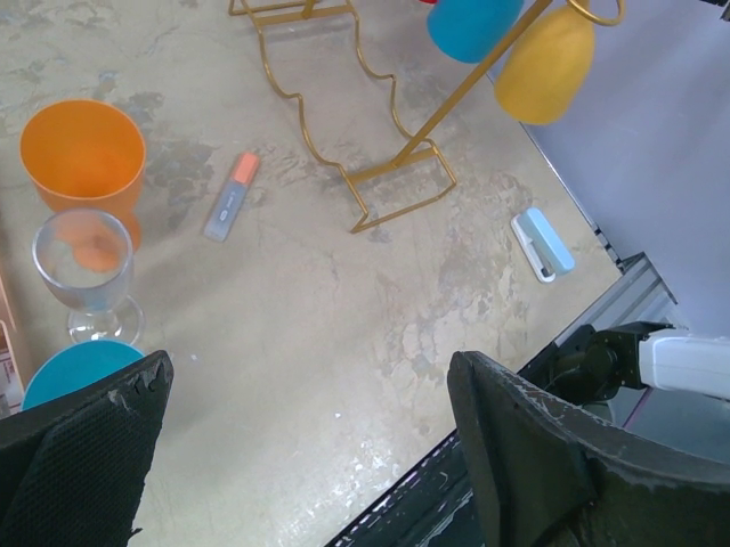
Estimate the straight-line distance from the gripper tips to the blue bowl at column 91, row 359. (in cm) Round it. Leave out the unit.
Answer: 24
